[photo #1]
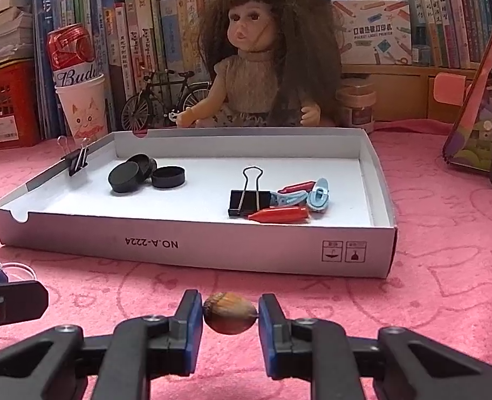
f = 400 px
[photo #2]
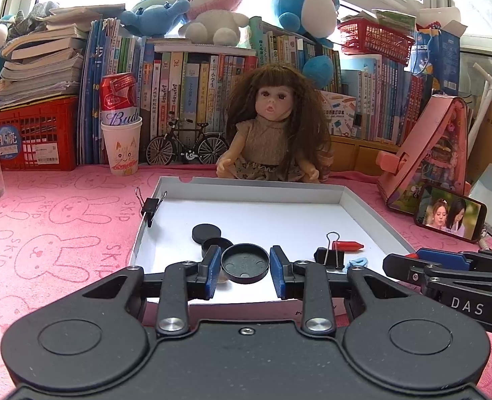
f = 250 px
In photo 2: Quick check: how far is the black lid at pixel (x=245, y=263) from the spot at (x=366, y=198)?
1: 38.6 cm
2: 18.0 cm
1
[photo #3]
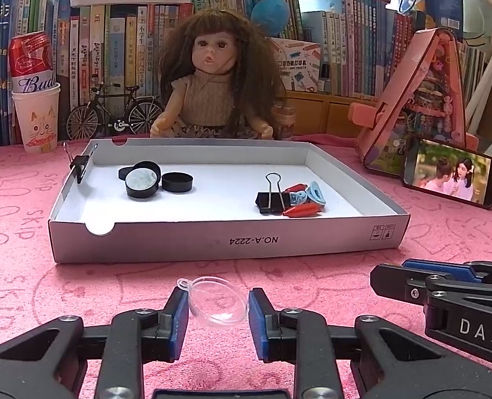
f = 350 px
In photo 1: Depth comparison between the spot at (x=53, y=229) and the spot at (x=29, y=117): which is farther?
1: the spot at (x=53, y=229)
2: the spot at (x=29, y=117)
2
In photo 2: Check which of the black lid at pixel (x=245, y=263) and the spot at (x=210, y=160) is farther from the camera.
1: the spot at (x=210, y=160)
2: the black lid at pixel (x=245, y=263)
1
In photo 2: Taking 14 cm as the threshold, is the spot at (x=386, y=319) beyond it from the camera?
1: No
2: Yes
1
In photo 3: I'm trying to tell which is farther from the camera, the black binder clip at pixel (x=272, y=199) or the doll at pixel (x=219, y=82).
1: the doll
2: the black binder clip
1
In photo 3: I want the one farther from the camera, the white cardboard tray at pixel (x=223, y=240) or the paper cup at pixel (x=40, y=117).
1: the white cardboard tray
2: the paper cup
2
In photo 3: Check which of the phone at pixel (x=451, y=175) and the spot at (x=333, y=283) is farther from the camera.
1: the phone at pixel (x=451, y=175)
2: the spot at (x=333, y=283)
1
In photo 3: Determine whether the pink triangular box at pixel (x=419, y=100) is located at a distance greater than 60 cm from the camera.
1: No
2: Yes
1
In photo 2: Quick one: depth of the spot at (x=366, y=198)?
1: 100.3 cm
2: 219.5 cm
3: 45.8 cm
3
